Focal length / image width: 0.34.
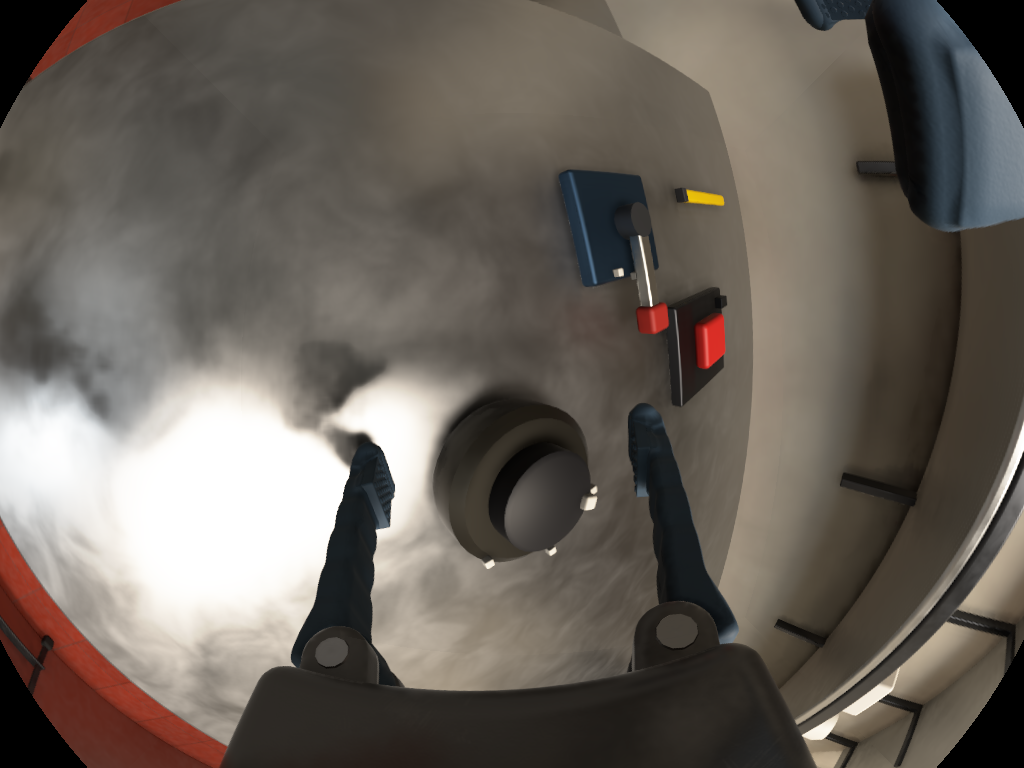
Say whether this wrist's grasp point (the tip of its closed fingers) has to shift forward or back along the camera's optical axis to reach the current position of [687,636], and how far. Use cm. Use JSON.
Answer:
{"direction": "back", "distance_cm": 12.3}

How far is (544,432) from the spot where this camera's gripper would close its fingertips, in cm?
3.8

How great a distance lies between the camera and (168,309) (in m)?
0.104

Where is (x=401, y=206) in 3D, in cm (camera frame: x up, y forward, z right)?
(9.7, 16.6, -6.1)

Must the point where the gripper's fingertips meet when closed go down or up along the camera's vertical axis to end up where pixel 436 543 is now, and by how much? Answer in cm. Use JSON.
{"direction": "down", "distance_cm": 7.2}

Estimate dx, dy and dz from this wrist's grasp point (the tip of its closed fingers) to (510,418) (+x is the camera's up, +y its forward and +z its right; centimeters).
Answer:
(1.5, 1.9, 0.2)

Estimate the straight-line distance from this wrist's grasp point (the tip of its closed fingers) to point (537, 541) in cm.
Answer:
6.3

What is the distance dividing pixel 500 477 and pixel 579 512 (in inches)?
2.41

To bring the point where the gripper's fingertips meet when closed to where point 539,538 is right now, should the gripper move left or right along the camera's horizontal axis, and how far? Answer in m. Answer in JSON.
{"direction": "right", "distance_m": 0.019}

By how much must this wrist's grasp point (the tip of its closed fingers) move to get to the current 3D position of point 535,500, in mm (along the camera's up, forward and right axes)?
(-29, 8, 16)

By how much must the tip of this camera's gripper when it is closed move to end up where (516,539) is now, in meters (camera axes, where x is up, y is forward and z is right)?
(-0.052, 0.005, 0.005)

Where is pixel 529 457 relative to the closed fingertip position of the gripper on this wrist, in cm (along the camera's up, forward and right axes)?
(-0.6, 1.2, 1.3)

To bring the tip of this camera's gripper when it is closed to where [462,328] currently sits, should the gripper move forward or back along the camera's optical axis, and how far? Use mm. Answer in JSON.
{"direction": "forward", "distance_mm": 26}

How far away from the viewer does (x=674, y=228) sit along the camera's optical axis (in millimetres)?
317

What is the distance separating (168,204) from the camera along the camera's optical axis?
3.60 inches

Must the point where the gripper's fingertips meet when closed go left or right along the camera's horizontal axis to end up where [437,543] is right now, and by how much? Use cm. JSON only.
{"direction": "left", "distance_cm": 4.7}

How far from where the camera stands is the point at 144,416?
10.1 cm

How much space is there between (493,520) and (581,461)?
62mm

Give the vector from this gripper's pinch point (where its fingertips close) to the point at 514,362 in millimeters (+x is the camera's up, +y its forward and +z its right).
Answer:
(49, 51, 5)

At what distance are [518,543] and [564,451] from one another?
2.32 inches
